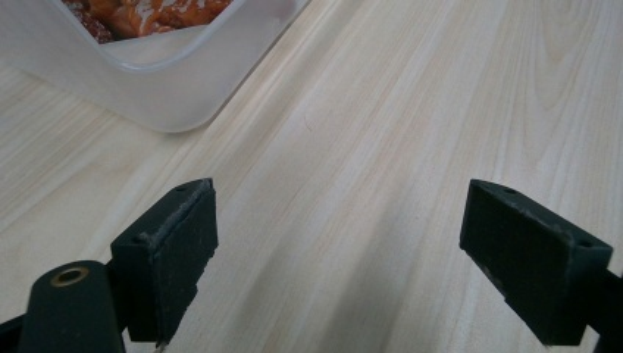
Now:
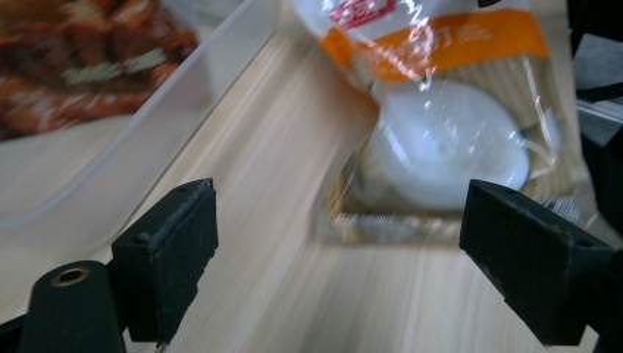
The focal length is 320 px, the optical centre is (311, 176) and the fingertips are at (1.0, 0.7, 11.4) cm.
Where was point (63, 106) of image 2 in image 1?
[162, 7]
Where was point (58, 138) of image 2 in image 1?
[154, 42]
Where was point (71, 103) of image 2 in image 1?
[168, 4]
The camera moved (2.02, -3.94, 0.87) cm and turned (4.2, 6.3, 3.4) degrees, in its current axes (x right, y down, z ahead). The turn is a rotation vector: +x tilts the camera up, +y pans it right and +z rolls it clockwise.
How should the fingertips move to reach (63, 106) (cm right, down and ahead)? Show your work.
Match in image 1: (162, 7)
Lens distortion: small
With the camera's turn undone = (162, 7) rotated by (-4.2, -6.3, -3.4) degrees = (113, 37)
Shift in y = 37 - 106 = -69 px
Pixels from centre = 37 - 176 = -139 px
Depth = (focal length × move down - pixels from centre × move ahead) / shift = (320 × (-3.94) - (-139) × 0.87) / (-69) = (-1260.8 - (-120.93)) / (-69) = -1139.87 / (-69) = 16.5 cm
Right of the camera = (x - centre x) × depth / focal length = (63 - 311) × 16.5 / 320 = -12.8 cm
Down from the camera = (y - centre y) × depth / focal length = (106 - 176) × 16.5 / 320 = -3.6 cm
Offset = (right, down, depth) - fingertips = (-12.8, -3.6, 16.5) - (1.0, 0.7, 11.4) = (-13.8, -4.3, 5.1) cm
Would closing now pinch that exact spot? no
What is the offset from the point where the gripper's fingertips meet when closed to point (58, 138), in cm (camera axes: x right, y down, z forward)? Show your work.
Match in image 1: (154, 42)
Lens distortion: small
With the camera's turn undone = (154, 42) rotated by (-4.2, -6.3, -3.4) degrees = (105, 72)
Shift in y = 72 - 138 = -66 px
Pixels from centre = 72 - 176 = -104 px
Depth = (focal length × move down - pixels from centre × move ahead) / shift = (320 × (-3.94) - (-104) × 0.87) / (-66) = (-1260.8 - (-90.48)) / (-66) = -1170.32 / (-66) = 17.7 cm
Right of the camera ≈ -14.2 cm
Down from the camera ≈ -2.1 cm
Offset = (right, down, depth) - fingertips = (-14.2, -2.1, 17.7) - (1.0, 0.7, 11.4) = (-15.2, -2.8, 6.3) cm
Would closing now pinch that exact spot? no
